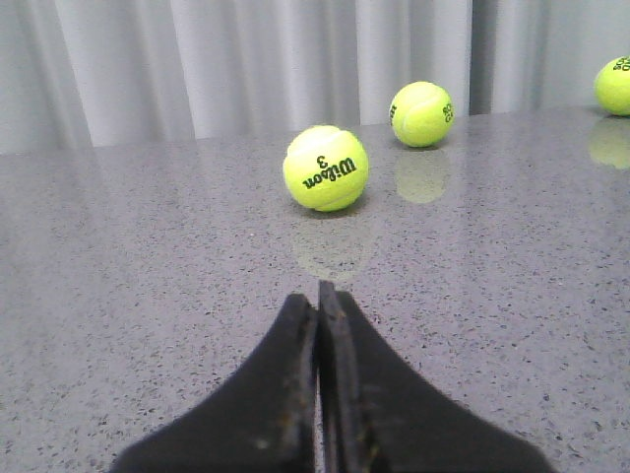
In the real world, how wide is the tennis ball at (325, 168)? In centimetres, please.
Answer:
Probably around 6.7 centimetres.
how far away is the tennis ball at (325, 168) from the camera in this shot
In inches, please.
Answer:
That's 14.2 inches.
